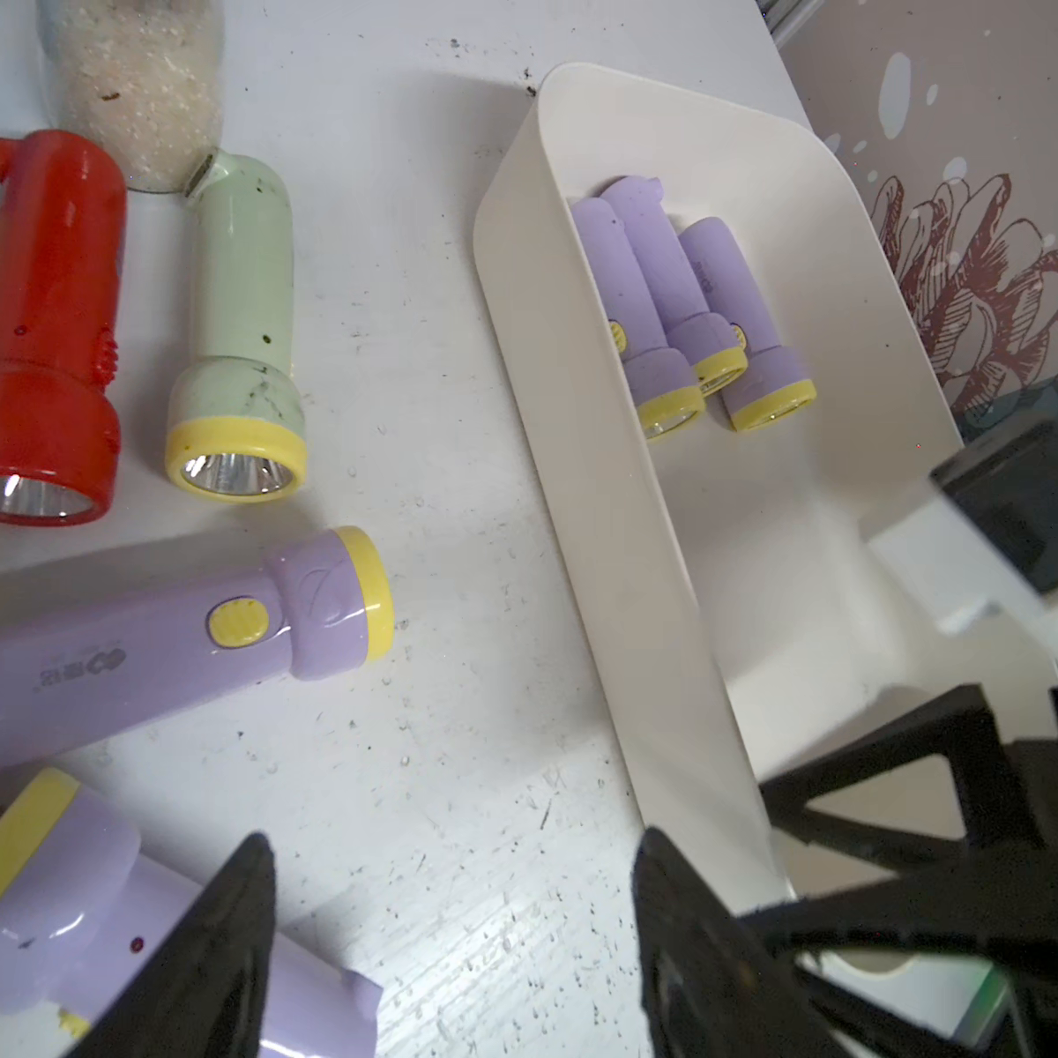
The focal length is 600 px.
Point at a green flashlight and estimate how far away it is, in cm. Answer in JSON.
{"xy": [234, 413], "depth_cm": 18.5}
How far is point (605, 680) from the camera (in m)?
0.267
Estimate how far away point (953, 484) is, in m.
0.137
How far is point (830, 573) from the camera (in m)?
0.378
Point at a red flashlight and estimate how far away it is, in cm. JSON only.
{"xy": [23, 460], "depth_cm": 15.8}
